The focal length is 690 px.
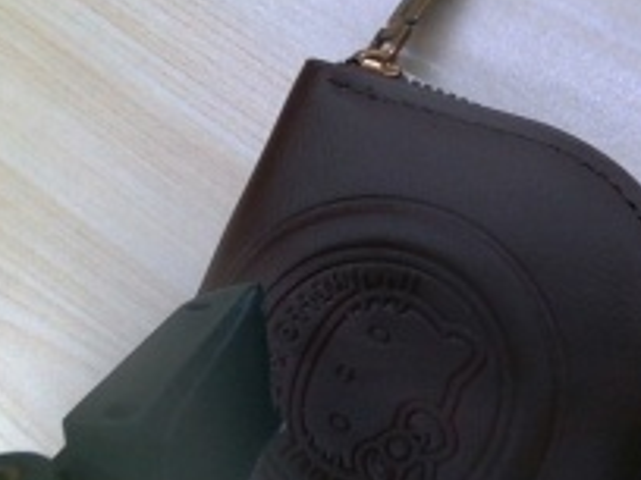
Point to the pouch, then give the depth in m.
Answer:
(476,390), 0.109 m

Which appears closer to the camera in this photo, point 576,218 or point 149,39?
point 576,218

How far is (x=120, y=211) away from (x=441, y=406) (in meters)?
0.088

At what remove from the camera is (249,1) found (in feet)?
0.500

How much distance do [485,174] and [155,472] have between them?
69mm

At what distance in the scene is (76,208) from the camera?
16.7cm

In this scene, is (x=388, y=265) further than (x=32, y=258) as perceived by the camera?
No

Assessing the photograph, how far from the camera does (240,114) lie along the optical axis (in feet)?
0.502

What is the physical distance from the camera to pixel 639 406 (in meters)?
0.101

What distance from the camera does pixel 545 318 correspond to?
0.106 meters

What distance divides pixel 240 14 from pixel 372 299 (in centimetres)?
7.3

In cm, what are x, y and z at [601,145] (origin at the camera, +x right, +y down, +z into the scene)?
(5.5, -1.9, 12.7)

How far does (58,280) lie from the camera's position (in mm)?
168

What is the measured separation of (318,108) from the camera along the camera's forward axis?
0.121 metres

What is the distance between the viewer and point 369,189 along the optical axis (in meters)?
0.117

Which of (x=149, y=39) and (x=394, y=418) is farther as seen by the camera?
(x=149, y=39)

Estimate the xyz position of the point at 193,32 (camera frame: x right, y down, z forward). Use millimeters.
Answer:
(-26, -44, 157)

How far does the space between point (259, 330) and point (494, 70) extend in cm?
7.5
